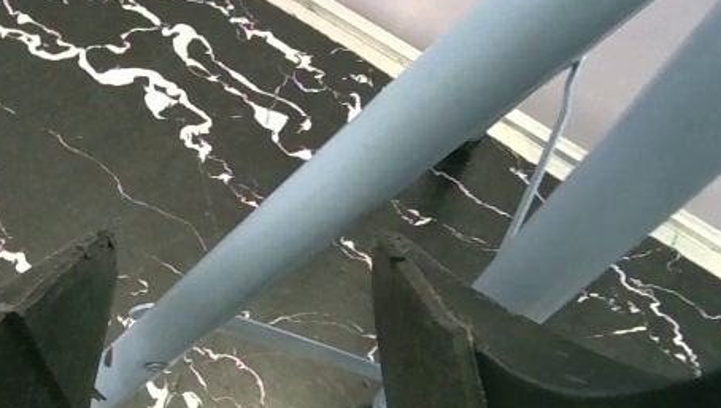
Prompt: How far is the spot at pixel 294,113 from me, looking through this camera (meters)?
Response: 0.379 meters, roughly.

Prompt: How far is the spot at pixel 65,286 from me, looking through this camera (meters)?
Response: 0.113 meters, roughly.

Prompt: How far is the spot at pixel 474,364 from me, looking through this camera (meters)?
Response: 0.085 meters, roughly.

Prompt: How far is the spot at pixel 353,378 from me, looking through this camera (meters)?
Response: 0.312 meters, roughly.

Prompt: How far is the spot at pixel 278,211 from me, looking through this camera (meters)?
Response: 0.121 meters, roughly.

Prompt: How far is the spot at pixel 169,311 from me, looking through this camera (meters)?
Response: 0.146 meters, roughly.

